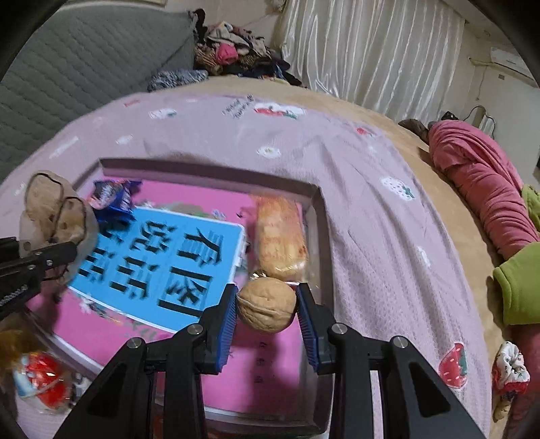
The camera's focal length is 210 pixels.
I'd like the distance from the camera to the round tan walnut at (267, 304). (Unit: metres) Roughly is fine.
Its depth is about 0.10 metres.

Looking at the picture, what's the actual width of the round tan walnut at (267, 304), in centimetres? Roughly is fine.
Around 3 centimetres across.

